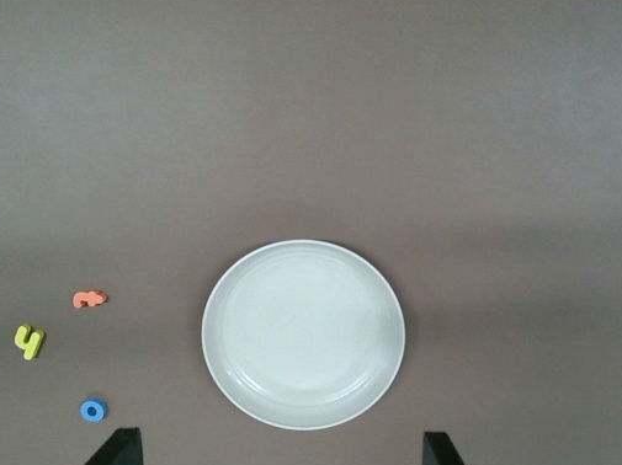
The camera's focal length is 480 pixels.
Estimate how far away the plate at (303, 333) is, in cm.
47.3
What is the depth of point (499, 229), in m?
0.462
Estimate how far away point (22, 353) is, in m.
0.502
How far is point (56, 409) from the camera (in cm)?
51.7
